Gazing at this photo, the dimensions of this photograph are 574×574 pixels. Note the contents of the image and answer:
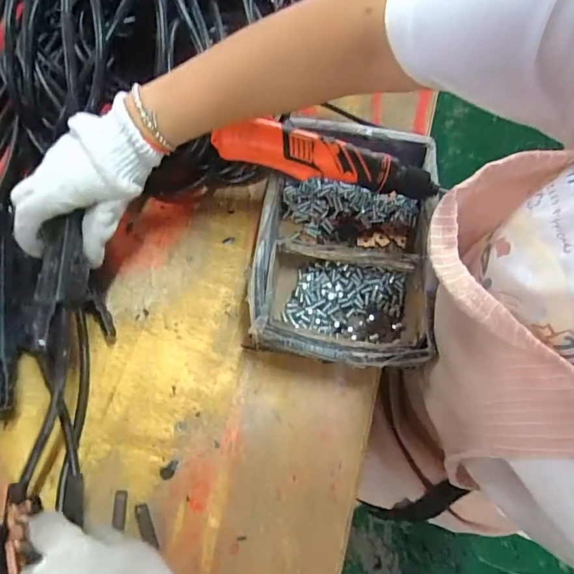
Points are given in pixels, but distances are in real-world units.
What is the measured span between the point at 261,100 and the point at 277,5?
282mm

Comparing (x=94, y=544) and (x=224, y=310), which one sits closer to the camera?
(x=94, y=544)

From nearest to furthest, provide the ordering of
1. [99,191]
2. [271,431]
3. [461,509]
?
[99,191]
[271,431]
[461,509]

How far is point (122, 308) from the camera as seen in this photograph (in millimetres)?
466

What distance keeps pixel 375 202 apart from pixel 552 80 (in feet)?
0.830

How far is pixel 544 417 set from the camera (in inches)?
9.69

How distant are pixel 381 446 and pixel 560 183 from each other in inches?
13.52

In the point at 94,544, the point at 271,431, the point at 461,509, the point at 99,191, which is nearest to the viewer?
the point at 94,544

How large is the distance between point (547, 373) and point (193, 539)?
313 millimetres

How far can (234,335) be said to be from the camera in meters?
0.462

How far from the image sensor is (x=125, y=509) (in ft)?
1.280

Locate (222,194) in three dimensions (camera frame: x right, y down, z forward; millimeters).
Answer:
(-76, -108, 525)

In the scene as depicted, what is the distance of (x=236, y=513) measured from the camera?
1.308 ft

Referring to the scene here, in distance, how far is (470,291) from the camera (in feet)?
0.937

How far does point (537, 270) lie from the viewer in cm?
26.9

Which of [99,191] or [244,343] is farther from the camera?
[244,343]

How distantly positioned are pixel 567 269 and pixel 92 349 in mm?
409

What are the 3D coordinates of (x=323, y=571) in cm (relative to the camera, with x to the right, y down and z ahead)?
(3.1, 24.4, 38.6)

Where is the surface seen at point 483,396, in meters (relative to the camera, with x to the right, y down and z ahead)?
(0.128, 0.071, 0.293)

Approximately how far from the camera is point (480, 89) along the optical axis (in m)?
0.298

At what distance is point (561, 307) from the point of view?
0.843 ft

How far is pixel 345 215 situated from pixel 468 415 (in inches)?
10.61

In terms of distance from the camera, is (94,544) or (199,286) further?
(199,286)
